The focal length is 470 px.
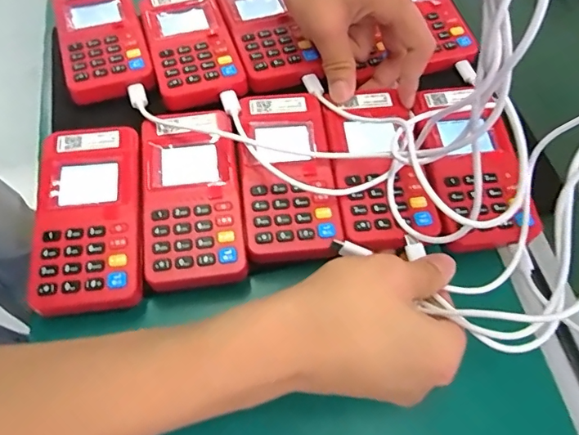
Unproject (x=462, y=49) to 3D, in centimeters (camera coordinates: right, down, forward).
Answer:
(13.6, -13.2, 37.2)

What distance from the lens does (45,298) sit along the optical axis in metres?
0.27

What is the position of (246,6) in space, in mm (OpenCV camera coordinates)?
(-35, -170, 382)

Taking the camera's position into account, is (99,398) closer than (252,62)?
Yes

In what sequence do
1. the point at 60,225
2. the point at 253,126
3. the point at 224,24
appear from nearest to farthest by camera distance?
1. the point at 60,225
2. the point at 253,126
3. the point at 224,24

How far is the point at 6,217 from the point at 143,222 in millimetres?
413

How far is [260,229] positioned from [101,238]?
0.10 meters

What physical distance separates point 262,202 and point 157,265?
0.07 metres

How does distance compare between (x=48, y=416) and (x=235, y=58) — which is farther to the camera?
(x=235, y=58)

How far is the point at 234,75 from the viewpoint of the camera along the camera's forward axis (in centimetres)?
33.8

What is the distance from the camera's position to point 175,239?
0.946 feet

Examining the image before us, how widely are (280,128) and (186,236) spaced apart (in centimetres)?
10.0

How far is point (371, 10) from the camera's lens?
310mm

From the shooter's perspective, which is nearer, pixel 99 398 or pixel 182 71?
pixel 99 398

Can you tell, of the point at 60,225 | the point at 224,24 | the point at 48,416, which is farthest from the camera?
the point at 224,24

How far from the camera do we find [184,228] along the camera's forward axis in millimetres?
291

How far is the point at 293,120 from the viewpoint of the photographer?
1.087 ft

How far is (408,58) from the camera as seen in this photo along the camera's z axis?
0.32 m

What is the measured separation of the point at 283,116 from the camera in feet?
1.09

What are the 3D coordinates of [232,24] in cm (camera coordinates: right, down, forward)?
(-4.4, -15.0, 36.9)

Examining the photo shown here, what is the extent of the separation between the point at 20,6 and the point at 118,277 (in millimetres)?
2442

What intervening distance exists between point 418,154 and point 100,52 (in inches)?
9.58

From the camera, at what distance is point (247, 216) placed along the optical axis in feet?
0.97
